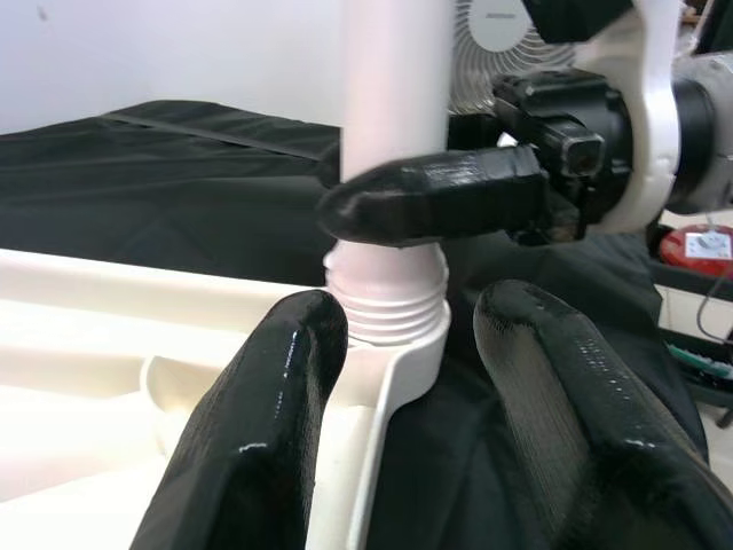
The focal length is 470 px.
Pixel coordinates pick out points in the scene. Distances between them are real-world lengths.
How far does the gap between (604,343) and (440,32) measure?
0.101 meters

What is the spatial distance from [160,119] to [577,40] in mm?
467

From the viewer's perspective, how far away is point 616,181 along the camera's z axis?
138mm

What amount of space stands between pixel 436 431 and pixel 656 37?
147 millimetres

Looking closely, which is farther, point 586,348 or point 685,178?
point 685,178

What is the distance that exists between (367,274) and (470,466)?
0.079 metres

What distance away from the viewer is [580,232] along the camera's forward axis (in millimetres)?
143

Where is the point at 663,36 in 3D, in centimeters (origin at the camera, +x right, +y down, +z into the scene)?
(8.1, -6.7, 12.4)

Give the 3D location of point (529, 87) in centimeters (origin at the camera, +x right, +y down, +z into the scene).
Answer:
(4.8, -5.7, 13.6)

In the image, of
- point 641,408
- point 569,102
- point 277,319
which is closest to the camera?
point 641,408

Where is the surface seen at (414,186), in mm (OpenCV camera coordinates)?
(12, -24, 120)

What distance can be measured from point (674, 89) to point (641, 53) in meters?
0.020

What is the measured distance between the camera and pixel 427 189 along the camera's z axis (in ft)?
0.391

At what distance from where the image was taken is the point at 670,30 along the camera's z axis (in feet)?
0.405

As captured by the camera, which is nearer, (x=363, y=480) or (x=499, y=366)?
(x=499, y=366)

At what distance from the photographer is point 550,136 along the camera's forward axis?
0.421 feet

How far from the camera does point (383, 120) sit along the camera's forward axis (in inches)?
5.37

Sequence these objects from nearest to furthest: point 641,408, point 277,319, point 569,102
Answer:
1. point 641,408
2. point 277,319
3. point 569,102

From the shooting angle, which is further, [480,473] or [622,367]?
[480,473]

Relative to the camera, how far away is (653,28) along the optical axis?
123 millimetres

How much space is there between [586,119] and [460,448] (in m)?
0.121

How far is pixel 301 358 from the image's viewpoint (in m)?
0.069

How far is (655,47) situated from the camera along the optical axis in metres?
0.125
